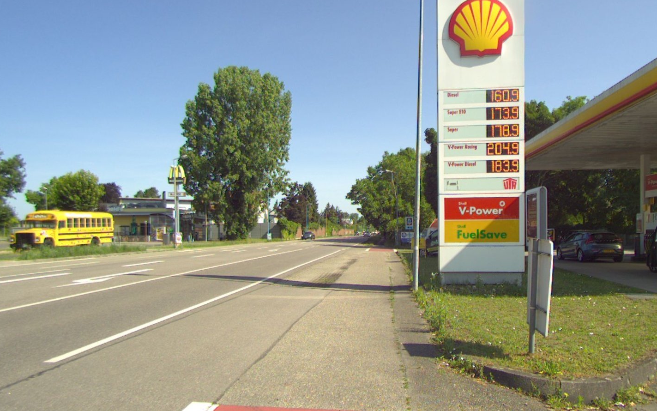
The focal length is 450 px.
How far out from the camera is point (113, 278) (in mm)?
12192

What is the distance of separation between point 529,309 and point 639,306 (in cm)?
391

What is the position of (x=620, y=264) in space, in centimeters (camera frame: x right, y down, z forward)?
(1052, 205, 1576)

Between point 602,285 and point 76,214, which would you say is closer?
point 602,285

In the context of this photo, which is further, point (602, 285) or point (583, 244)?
point (583, 244)

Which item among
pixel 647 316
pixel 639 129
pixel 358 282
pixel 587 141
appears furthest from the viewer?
pixel 587 141

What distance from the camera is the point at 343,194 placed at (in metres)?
60.0

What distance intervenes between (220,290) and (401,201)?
50.2 metres

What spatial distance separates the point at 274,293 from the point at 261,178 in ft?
200

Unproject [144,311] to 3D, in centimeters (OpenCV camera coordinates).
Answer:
(-303, 169, 759)

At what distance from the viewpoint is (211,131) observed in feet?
221

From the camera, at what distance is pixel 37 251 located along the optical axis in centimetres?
2311

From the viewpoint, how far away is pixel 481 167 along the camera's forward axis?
10829 mm

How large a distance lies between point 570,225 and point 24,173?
7613 cm

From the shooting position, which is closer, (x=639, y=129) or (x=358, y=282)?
(x=358, y=282)

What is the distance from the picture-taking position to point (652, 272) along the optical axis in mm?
13357

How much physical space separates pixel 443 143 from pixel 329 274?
5.81 m

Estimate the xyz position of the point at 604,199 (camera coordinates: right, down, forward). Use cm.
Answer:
(2208, -49, 3544)

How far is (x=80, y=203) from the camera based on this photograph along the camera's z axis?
129ft

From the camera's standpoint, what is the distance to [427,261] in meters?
17.9

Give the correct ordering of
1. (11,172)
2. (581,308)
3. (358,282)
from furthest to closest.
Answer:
(11,172) → (358,282) → (581,308)

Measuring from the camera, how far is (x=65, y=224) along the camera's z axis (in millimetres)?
33591

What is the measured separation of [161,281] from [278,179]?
60.8 metres
